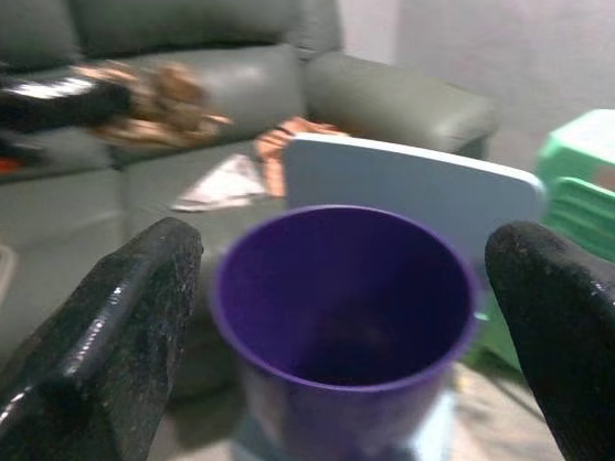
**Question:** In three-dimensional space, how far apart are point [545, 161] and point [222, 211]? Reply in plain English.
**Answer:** It comes to 62.3 cm.

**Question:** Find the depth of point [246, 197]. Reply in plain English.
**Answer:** Approximately 96.2 cm.

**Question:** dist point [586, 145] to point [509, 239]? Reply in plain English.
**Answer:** Straight line: 82.4 cm.

